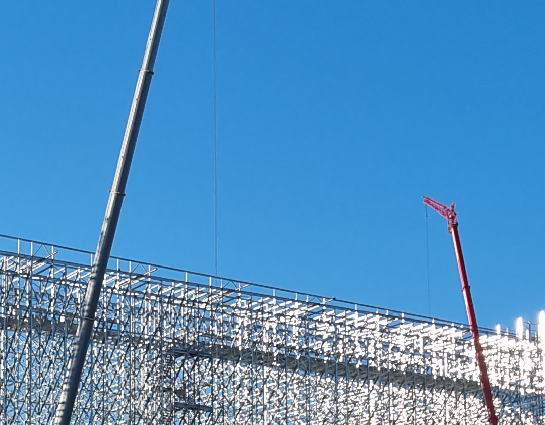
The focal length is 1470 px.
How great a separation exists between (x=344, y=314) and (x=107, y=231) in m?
26.0

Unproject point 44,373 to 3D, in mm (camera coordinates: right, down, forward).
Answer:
(-10011, 7064, 64025)

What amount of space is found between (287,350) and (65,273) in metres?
12.4

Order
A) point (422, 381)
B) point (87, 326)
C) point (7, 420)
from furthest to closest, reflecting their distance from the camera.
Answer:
point (422, 381) > point (7, 420) > point (87, 326)

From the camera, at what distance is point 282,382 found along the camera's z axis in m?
71.3

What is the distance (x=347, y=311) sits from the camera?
7282cm

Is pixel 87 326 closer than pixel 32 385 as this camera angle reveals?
Yes

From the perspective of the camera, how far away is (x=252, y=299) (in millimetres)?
70042

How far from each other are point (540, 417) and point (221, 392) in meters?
20.1

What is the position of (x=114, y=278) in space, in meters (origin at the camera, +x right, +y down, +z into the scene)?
(-7.11, 2.99, 65.80)

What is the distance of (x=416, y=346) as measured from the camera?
76119 millimetres

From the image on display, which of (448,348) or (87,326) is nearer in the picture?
(87,326)

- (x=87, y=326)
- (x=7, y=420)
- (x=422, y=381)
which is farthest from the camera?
(x=422, y=381)

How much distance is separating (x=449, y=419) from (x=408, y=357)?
14.4 ft

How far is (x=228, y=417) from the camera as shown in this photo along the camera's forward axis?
69.2 meters

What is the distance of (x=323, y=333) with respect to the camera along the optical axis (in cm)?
7233

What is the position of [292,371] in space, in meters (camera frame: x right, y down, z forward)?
(0.95, 7.73, 71.41)

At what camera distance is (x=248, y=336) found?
231 ft

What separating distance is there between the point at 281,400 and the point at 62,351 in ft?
39.2

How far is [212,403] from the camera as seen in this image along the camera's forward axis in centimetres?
6762

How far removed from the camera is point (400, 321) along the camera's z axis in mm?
75547

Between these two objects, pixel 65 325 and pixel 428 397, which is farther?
pixel 428 397

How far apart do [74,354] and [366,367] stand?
25.9 metres
